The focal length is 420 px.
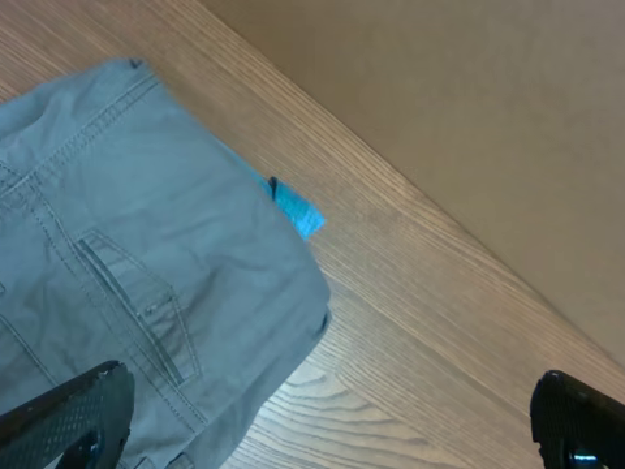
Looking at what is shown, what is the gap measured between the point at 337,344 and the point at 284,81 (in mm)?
294

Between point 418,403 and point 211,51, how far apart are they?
44.2cm

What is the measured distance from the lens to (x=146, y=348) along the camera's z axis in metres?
0.30

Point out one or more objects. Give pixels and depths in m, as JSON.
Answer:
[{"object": "beige wall", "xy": [543, 117], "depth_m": 0.358}, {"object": "shorts", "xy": [100, 261], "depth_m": 0.299}]

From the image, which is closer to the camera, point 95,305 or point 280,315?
point 95,305

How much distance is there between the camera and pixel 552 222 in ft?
1.50

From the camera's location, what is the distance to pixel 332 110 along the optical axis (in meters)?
0.48

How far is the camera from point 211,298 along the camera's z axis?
0.32 metres

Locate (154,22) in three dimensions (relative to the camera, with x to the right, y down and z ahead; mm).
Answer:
(-157, -211, 429)

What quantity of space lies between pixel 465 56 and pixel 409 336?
0.974 feet

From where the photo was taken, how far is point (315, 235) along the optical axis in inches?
17.89

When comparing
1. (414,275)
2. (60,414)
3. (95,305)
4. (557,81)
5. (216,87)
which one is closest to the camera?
(60,414)

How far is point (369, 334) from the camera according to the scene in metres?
0.46

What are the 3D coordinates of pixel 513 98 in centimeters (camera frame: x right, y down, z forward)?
(17.5, -11.8, 35.7)

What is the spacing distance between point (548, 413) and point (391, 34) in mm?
349

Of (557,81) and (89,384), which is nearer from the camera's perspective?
(89,384)

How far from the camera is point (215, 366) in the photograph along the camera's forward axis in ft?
1.02

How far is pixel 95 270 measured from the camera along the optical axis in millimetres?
297
